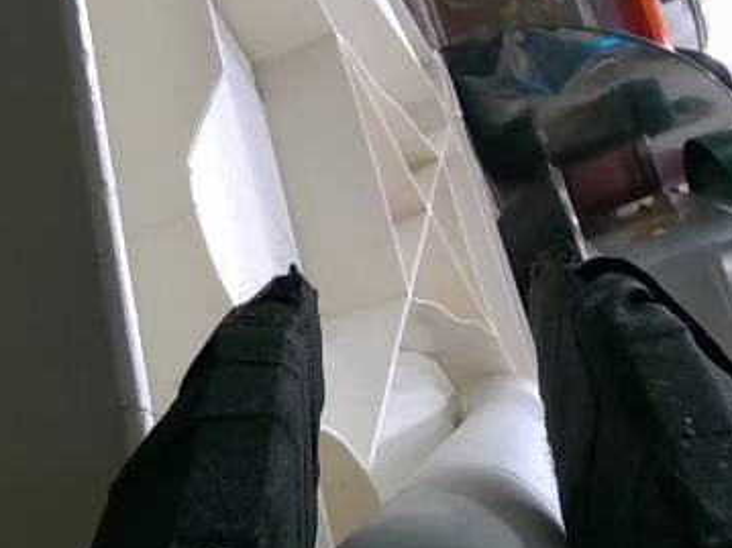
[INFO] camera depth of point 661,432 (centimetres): 7
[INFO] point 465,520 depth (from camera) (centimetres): 8
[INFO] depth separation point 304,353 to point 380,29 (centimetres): 31
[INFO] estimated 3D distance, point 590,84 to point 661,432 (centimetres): 103
